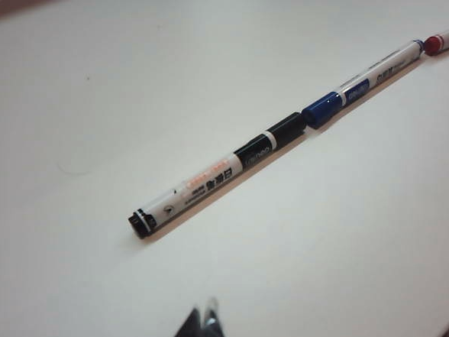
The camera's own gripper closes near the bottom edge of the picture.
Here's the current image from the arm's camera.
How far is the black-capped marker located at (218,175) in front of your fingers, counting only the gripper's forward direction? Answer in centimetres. ~13.5 cm.
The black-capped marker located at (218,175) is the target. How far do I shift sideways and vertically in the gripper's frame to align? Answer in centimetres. Left by 0.4 cm; down by 2.5 cm.
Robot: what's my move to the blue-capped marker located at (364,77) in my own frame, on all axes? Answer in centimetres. Right by 10.9 cm; up by 1.9 cm; forward by 22.1 cm.
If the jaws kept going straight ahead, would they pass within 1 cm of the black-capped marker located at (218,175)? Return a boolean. False
